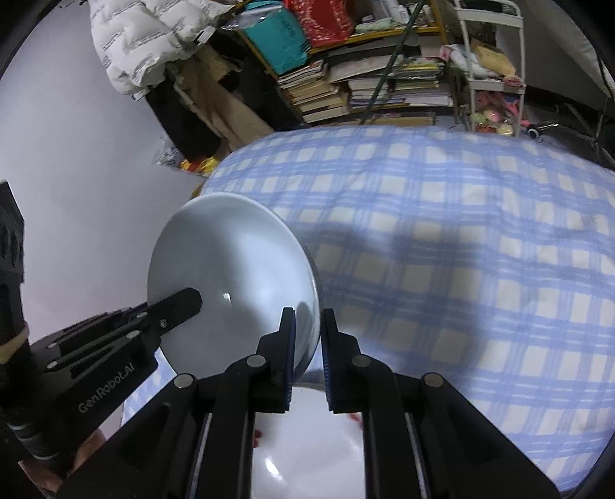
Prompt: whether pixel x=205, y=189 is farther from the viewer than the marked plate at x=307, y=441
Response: yep

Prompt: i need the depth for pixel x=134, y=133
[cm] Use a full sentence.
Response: Pixel x=134, y=133 lies at roughly 80.5 cm from the camera.

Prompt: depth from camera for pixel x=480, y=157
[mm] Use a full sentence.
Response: Pixel x=480, y=157 appears at a camera distance of 219 mm.

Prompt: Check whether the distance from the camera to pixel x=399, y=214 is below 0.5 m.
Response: yep

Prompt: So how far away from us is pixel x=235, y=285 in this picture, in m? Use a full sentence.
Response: Relative to the camera, pixel x=235, y=285 sits at a depth of 0.155 m.

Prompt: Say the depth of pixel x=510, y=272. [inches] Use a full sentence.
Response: Pixel x=510, y=272 sits 6.5 in from the camera.

